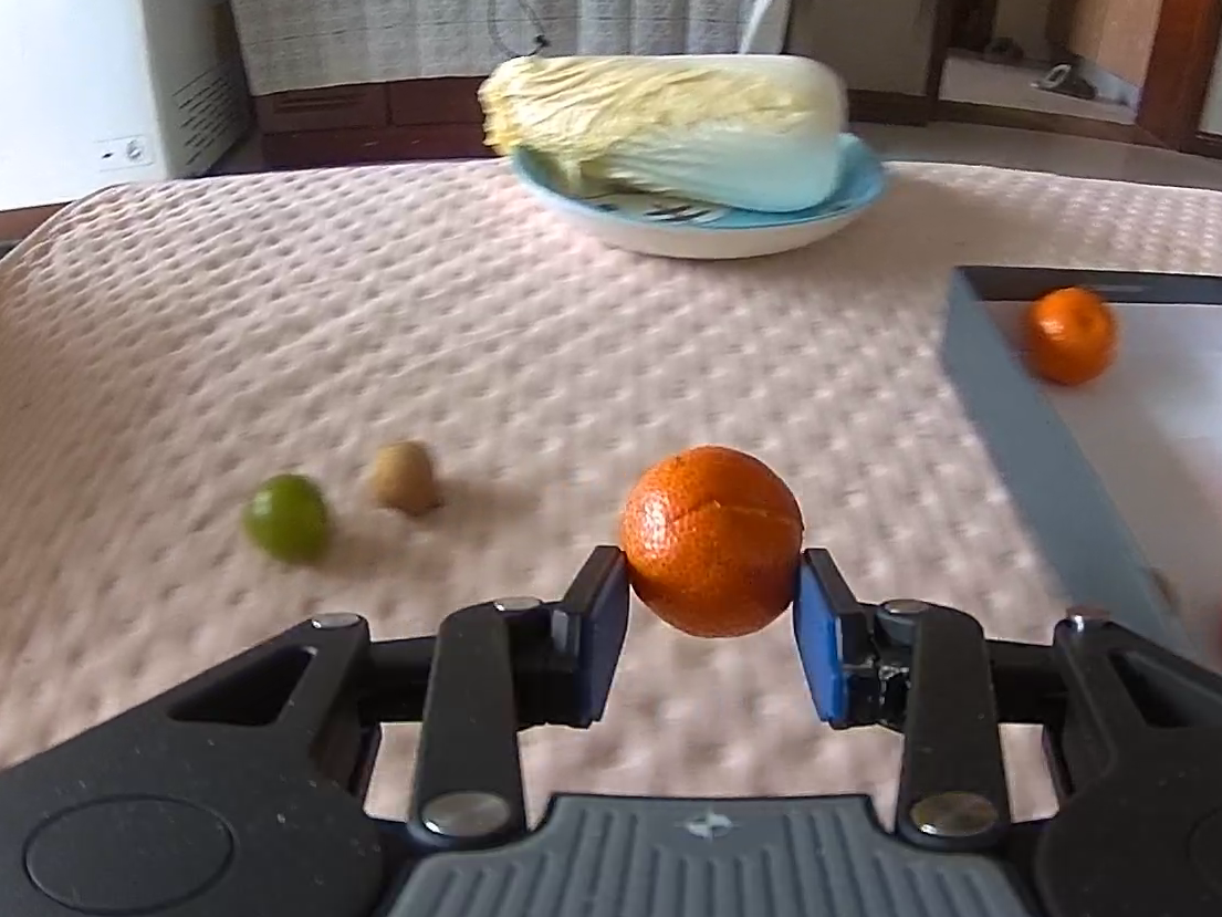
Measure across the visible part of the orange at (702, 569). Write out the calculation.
Actual size ≈ 3.6 cm
Edges: (688, 635), (730, 448)
Size in the image = √((730 - 688)² + (635 - 448)²) = 192 px
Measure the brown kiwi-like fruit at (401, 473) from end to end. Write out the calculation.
Actual size ≈ 2.4 cm
Edges: (394, 441), (411, 517)
Size in the image = √((411 - 394)² + (517 - 441)²) = 78 px
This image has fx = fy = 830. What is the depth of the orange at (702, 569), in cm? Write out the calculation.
Depth = focal length · actual size / size in the image = 830 · 3.6 / 192 = 15.6 cm
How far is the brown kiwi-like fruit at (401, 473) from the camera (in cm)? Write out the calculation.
Depth = focal length · actual size / size in the image = 830 · 2.4 / 78 = 25.5 cm
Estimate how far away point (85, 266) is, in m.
0.366
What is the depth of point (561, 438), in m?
0.286
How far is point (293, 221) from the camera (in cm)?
41.7
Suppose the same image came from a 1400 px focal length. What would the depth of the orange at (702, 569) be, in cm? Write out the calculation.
Depth = focal length · actual size / size in the image = 1400 · 3.6 / 192 = 26.2 cm
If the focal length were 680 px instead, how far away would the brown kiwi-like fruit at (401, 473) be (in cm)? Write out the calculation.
Depth = focal length · actual size / size in the image = 680 · 2.4 / 78 = 20.9 cm
